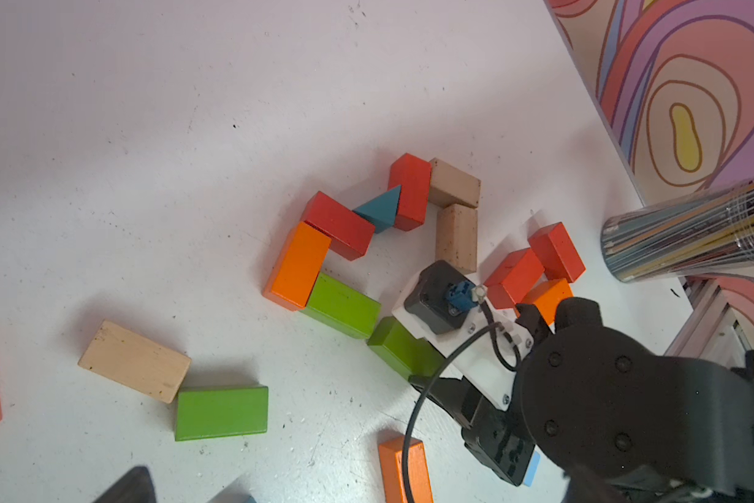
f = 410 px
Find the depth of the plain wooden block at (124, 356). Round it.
Estimated at 0.26 meters.
